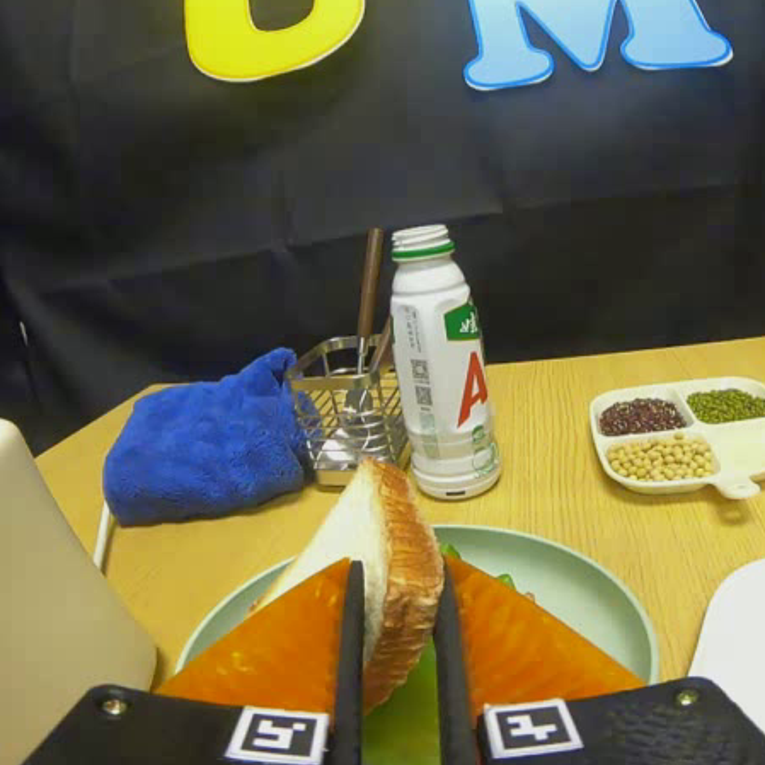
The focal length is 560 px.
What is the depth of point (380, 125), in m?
0.663
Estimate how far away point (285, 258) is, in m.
0.738
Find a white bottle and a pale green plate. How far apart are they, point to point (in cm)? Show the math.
White bottle: at (437, 314), depth ≈ 33.8 cm
Pale green plate: at (573, 586), depth ≈ 23.8 cm
Difference across the image ≈ 16.8 cm
Depth difference = 33.8 - 23.8 = 10.0 cm
Distance = √(difference across the image² + depth difference²) = √(16.8² + 10.0²) = 19.6 cm
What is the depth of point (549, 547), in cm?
25.3
